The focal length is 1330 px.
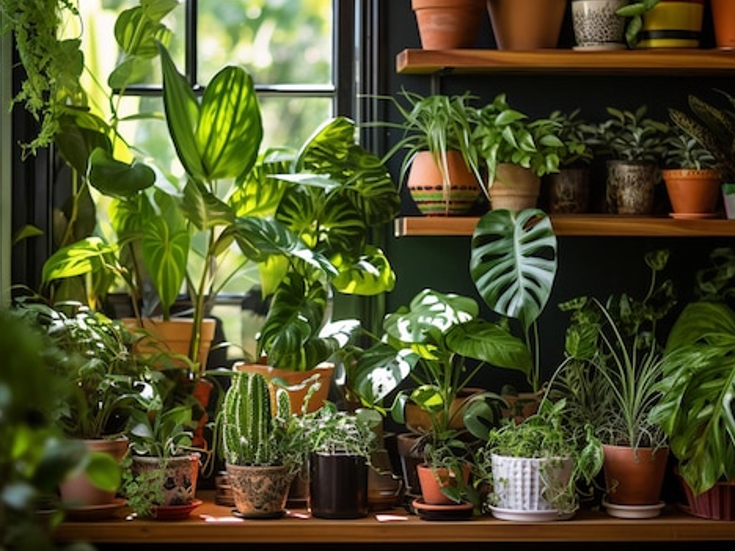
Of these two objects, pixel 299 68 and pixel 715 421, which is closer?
pixel 715 421

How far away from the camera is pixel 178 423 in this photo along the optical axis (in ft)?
10.5

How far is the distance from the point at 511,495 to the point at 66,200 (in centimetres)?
144

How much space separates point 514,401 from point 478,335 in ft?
0.71

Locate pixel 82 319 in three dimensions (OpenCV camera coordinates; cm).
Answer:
(-69, 11, 322)

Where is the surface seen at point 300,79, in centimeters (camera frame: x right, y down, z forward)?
(-19, -55, 372)

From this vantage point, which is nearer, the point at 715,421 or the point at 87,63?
the point at 715,421

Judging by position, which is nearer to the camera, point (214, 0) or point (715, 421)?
point (715, 421)

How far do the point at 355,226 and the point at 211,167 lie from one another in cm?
42

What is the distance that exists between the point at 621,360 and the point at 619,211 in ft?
1.48

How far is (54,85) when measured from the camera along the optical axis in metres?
3.34

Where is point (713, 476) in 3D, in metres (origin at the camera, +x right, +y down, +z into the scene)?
(0.79, 0.46, 3.04)

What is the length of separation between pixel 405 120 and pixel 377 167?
0.69 ft

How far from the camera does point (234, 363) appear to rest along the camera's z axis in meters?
3.70

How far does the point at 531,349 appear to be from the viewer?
362 cm

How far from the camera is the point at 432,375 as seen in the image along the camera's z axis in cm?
352

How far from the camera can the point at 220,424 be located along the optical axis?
133 inches

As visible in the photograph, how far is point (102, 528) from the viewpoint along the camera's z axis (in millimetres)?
3083

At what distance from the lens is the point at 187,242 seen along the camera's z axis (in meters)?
3.47

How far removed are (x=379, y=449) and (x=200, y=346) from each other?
0.59m

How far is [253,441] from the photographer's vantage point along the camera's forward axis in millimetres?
3157
